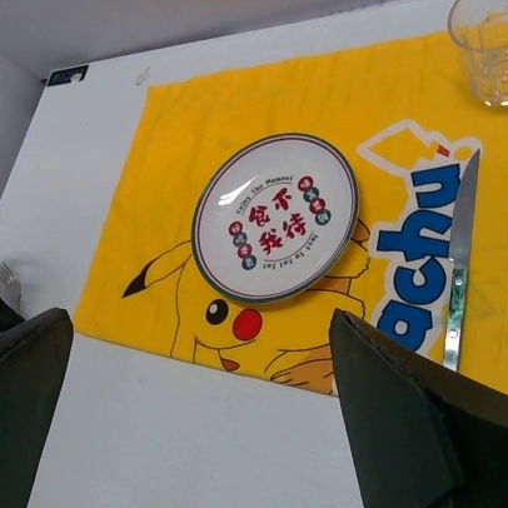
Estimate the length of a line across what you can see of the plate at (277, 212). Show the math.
True size ≈ 19.7 cm
Edges: (216, 288), (333, 148)
Size in the image = √((333 − 216)² + (288 − 148)²) = 182 px
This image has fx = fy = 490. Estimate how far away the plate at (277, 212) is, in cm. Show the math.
Depth = focal length × true size ÷ size in the image = 490 × 19.7 ÷ 182 = 53.0 cm
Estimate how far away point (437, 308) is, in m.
0.43
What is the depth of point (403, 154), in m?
0.49
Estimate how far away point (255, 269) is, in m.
0.54
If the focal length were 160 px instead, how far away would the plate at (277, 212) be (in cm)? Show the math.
Depth = focal length × true size ÷ size in the image = 160 × 19.7 ÷ 182 = 17.3 cm
